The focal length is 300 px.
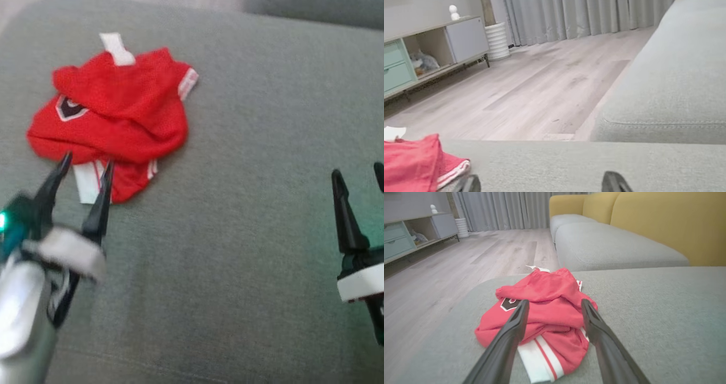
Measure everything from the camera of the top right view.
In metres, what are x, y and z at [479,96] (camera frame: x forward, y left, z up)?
(2.202, 0.543, -0.004)

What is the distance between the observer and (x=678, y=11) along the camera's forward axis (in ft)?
5.188

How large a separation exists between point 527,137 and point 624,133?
884 mm

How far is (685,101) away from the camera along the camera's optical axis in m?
0.510

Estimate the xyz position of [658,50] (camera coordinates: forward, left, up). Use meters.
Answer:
(0.844, -0.268, 0.114)

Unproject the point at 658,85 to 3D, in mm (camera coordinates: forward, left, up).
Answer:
(581, -189, 17)

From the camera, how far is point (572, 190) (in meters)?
0.269

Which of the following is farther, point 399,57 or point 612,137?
point 399,57

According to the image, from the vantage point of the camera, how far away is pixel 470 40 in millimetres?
2961

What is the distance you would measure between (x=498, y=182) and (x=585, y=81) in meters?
1.751

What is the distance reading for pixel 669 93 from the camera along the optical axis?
1.777 ft

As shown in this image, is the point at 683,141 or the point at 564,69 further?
the point at 564,69

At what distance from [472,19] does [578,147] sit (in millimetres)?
2846

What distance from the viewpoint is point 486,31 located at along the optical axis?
3357 millimetres

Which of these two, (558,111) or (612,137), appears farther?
(558,111)

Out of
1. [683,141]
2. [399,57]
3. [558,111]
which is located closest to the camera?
[683,141]

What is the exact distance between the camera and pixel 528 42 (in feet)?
13.798

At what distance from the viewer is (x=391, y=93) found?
211.8 centimetres

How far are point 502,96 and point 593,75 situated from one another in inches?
25.02

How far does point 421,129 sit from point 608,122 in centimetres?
150.3

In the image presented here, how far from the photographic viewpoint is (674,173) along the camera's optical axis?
273 millimetres

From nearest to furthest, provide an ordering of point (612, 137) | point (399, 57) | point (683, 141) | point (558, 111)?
1. point (683, 141)
2. point (612, 137)
3. point (558, 111)
4. point (399, 57)

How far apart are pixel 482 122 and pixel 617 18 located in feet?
8.253
